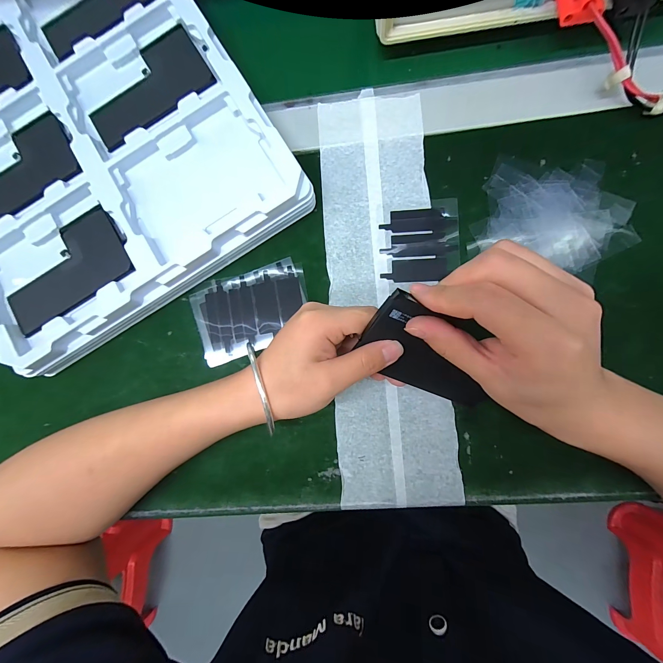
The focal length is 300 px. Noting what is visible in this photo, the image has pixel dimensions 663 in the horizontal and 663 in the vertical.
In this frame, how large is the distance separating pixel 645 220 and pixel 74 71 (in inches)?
19.16

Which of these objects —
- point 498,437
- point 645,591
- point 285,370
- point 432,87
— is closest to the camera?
point 285,370

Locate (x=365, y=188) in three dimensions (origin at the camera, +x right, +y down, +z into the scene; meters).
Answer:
(0.029, -0.122, 0.254)

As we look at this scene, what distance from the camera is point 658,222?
22.9 cm

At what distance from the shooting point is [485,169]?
0.247 m

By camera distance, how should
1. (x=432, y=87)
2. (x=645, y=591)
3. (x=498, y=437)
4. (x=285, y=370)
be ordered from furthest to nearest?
(x=645, y=591), (x=432, y=87), (x=498, y=437), (x=285, y=370)

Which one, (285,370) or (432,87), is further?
(432,87)

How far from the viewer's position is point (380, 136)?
0.255 meters

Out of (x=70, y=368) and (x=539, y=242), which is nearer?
(x=539, y=242)

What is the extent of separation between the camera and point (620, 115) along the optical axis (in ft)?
0.772

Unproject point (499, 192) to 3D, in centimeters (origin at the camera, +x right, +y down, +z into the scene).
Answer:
(13.8, -11.4, 24.4)

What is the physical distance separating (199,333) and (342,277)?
0.131m

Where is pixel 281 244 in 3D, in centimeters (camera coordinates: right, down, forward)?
(-4.3, -7.5, 25.6)

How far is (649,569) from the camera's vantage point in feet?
2.450

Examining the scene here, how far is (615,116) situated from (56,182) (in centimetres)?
45.5

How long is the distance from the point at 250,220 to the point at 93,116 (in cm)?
17.5

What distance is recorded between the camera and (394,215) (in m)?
0.250

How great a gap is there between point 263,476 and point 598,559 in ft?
3.875

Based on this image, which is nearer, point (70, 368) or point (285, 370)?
point (285, 370)

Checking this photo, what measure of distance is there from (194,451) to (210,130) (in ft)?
0.830

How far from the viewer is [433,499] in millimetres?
225

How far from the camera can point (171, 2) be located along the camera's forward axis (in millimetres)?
250

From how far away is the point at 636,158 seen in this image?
23.5 centimetres
